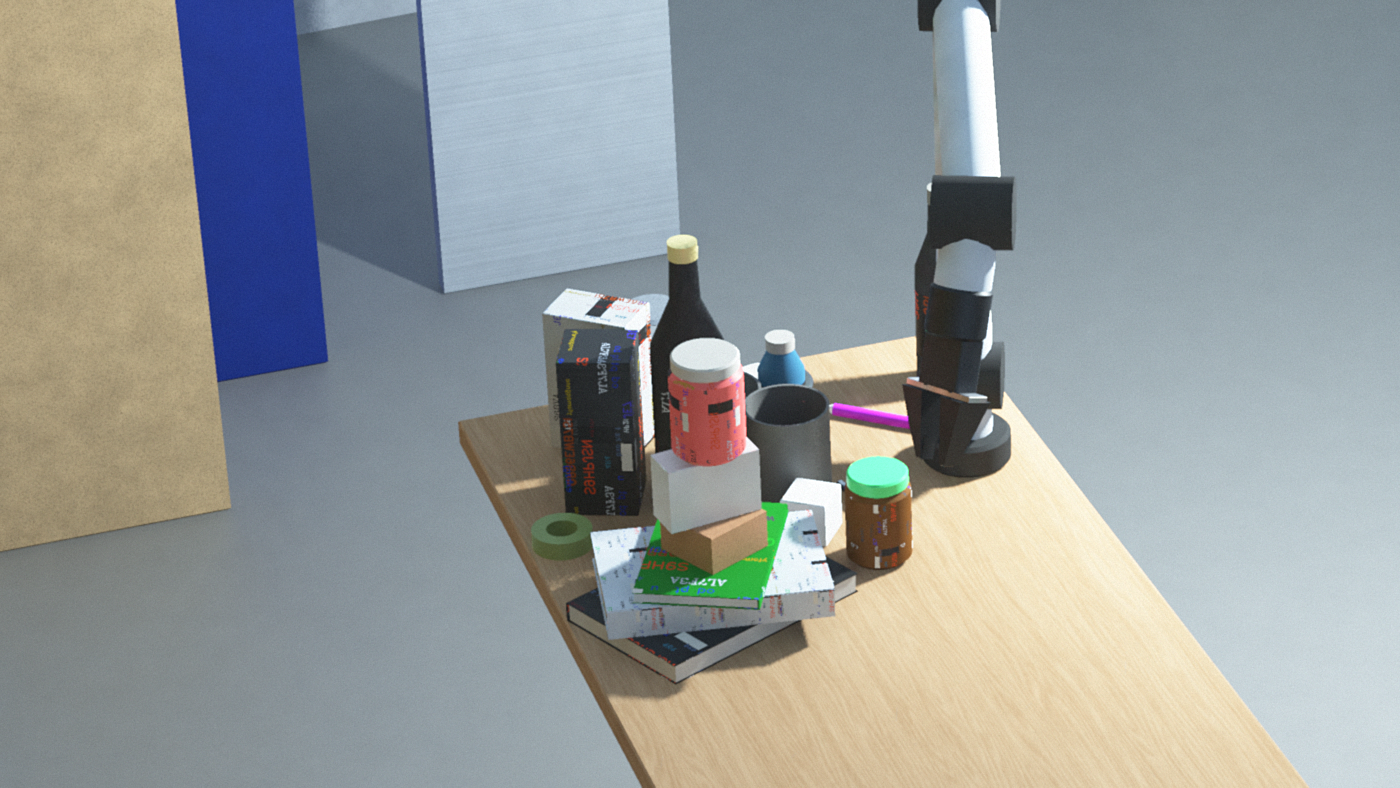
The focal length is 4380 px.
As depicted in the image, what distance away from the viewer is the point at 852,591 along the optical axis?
169.78 inches

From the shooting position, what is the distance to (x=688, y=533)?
4235 mm

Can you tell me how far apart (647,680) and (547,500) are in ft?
1.191

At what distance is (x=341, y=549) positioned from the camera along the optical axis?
561.5 centimetres

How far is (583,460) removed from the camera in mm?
4436

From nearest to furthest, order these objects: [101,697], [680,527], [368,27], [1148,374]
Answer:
[680,527], [101,697], [1148,374], [368,27]

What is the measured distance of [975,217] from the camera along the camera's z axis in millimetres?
4063

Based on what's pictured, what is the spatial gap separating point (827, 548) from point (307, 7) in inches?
111.55

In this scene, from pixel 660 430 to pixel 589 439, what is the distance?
7.3 cm

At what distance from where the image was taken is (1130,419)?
582.0cm

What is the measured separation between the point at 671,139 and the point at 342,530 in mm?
877

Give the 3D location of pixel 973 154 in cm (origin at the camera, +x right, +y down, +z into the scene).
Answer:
(25.6, -22.4, 410.9)

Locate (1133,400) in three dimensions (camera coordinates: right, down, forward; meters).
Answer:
(0.580, 0.009, 5.864)

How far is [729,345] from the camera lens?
4184mm

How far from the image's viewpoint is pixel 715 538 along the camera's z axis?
421.5 cm

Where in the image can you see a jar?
[878, 513]

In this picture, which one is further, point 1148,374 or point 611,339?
point 1148,374

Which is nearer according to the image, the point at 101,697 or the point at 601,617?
the point at 601,617
